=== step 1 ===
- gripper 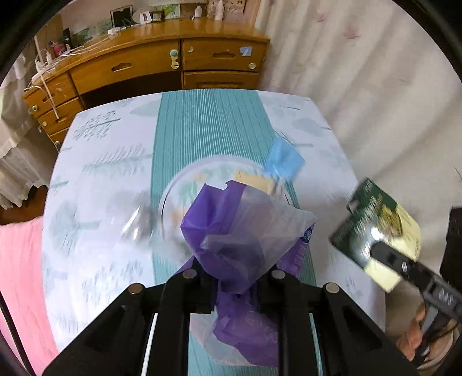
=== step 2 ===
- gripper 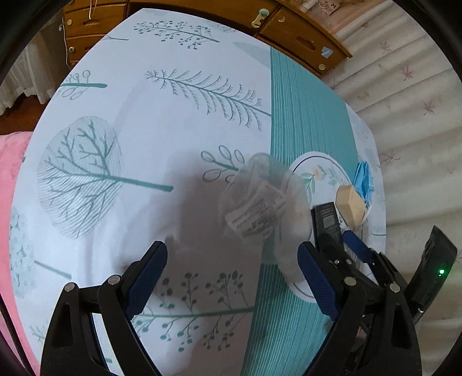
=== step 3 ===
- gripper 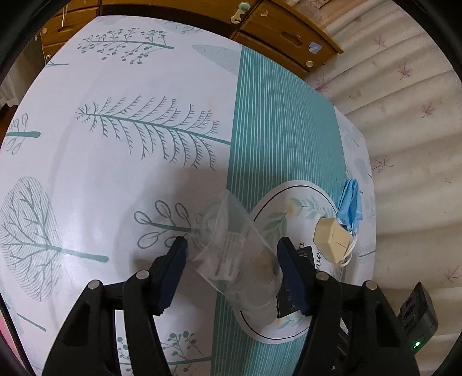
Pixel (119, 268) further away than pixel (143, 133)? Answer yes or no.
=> no
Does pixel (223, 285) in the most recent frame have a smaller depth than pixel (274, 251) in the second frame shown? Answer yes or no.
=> yes
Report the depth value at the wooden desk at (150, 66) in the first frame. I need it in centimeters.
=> approx. 50.4 centimetres
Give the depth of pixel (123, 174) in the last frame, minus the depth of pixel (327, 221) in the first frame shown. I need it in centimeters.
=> -15.4 centimetres
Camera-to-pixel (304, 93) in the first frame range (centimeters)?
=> approx. 44.8 centimetres
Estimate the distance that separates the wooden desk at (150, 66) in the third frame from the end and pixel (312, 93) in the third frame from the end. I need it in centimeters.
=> approx. 58.8 centimetres
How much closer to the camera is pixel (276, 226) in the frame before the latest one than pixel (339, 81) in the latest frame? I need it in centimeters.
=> 26.6 centimetres
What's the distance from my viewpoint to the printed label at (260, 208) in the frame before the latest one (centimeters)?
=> approx. 15.8 centimetres
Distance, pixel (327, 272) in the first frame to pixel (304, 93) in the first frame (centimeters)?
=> approx. 49.3 centimetres
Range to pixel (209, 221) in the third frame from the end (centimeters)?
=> approx. 8.3 centimetres
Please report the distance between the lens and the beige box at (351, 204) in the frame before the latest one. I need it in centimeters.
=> approx. 19.3 centimetres
